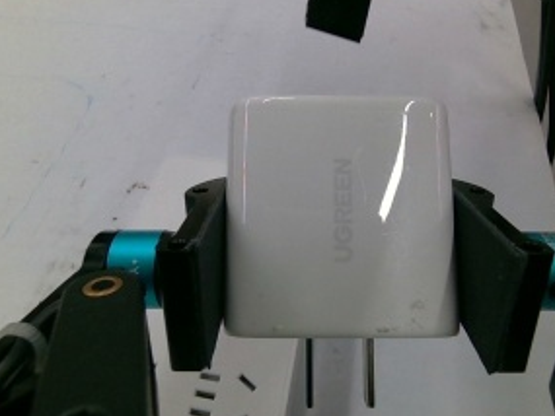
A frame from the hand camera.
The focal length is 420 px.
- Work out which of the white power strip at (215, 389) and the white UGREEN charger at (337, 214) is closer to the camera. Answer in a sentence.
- The white UGREEN charger is nearer.
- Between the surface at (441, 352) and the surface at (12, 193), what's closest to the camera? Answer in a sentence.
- The surface at (441, 352) is closer to the camera.
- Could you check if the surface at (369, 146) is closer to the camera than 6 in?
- Yes.
